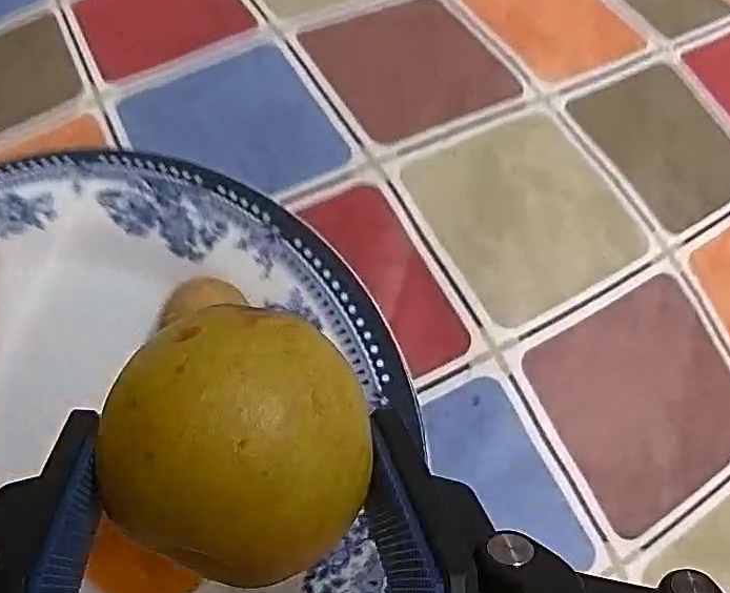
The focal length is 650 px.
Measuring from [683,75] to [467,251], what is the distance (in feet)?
0.465

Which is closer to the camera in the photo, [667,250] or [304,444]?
[304,444]

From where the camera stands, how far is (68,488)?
89 mm

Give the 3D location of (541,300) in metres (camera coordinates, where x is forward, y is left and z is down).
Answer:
(0.201, -0.056, 0.002)

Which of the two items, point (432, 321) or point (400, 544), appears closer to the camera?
point (400, 544)

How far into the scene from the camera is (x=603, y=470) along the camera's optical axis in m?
0.179

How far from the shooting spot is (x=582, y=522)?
0.173m

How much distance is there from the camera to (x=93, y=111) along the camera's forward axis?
223 mm

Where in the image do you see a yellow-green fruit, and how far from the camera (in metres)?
[238,445], 0.094 metres

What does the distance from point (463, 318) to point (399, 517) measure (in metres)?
0.107

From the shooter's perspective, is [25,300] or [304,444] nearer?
[304,444]

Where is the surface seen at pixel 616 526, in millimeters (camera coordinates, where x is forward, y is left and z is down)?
(173, -76, 67)

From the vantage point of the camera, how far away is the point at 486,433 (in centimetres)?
18.2

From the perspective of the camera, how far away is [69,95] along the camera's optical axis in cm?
22.6

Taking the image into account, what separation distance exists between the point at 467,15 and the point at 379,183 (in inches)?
3.81

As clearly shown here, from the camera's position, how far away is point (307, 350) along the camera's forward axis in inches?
4.17

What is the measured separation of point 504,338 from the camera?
195 mm

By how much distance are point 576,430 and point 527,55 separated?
148mm
